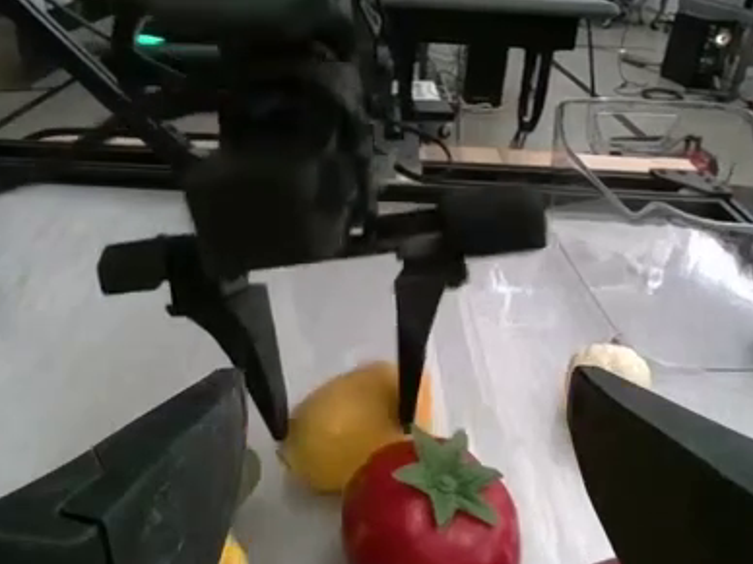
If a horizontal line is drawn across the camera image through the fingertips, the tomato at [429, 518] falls below it.
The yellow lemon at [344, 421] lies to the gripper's left.
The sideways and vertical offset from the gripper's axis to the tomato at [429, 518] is 2.0 cm right and 10.4 cm down.
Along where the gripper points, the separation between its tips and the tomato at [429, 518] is 9.2 cm.
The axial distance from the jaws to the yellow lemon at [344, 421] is 15.4 cm.
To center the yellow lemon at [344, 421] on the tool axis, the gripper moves 1.2 cm left and 10.2 cm down.
